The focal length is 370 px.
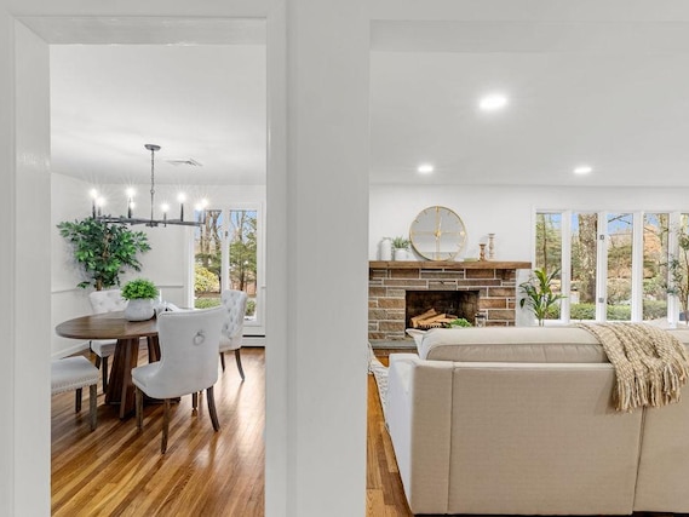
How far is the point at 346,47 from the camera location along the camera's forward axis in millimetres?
898

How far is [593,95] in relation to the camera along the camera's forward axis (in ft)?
7.58

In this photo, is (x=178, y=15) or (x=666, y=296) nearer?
(x=178, y=15)

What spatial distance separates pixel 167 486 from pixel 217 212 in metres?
3.94

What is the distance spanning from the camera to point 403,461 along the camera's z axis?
6.32 ft

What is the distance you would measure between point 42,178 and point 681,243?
23.6ft

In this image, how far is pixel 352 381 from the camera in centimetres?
93

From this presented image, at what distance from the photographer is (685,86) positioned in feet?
7.19

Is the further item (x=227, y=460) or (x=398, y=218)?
(x=398, y=218)

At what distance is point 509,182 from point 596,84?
122 inches

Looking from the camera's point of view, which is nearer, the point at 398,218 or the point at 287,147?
the point at 287,147

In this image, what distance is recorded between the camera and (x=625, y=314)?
5538 mm

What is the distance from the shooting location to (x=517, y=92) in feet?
7.52

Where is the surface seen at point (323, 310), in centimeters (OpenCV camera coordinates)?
(-5, 13, 92)

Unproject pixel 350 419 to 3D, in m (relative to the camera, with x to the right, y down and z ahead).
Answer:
(0.02, 0.40, 0.93)

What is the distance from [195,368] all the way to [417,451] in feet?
5.15

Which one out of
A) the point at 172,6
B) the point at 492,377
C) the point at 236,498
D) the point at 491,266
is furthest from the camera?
the point at 491,266

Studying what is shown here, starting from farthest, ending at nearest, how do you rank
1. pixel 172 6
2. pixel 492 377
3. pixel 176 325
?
pixel 176 325 → pixel 492 377 → pixel 172 6

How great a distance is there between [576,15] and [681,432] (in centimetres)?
183

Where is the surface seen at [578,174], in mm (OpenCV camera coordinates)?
(2896, -1035, 4626)

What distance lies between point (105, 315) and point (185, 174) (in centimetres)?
201

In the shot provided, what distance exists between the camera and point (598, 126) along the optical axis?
2.86 metres

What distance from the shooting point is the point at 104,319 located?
129 inches
